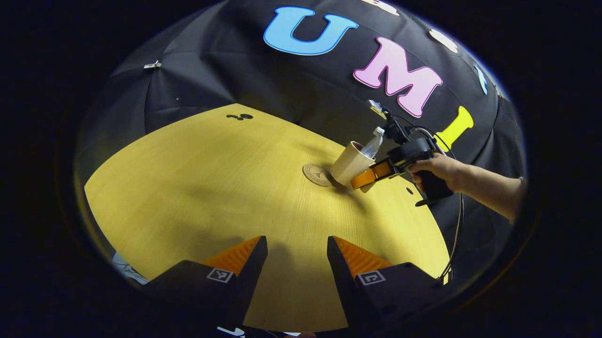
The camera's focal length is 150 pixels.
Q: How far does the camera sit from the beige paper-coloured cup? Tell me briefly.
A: Along the camera's viewing axis, the beige paper-coloured cup is 13.3 inches out.
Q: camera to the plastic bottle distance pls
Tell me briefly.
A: From the viewpoint of this photo, the plastic bottle is 12.4 inches away.
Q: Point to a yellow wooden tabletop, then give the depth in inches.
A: <225, 188>, 9.5 inches
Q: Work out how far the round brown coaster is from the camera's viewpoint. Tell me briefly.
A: Relative to the camera, the round brown coaster sits at a depth of 15.8 inches.
